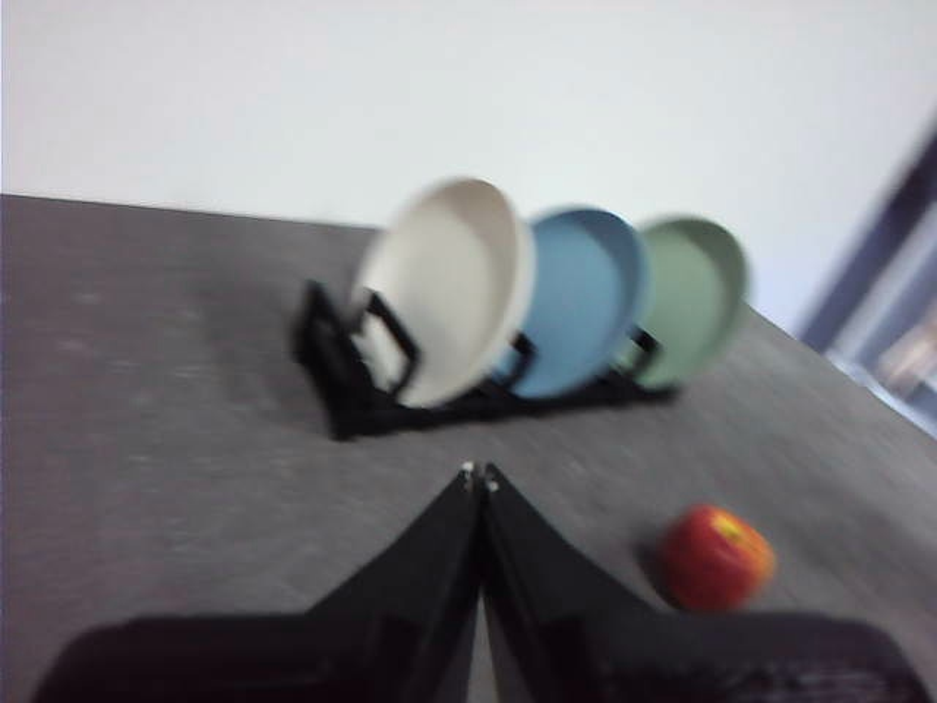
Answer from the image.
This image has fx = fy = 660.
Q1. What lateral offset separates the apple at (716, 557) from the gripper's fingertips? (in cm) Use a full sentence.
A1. The side offset from the fingertips to the apple at (716, 557) works out to 16.2 centimetres right.

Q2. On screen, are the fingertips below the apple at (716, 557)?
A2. No.

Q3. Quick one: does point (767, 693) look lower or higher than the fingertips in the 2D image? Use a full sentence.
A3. In the 2D image, point (767, 693) appears lower than the fingertips.

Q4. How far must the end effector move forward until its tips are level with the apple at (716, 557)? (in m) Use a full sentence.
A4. The forward offset of the apple at (716, 557) from the gripper's fingertips along the gripper's pointing direction is 0.263 metres.

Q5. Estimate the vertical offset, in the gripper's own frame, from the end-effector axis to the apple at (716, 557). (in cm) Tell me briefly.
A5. You'd move 21.9 centimetres down.

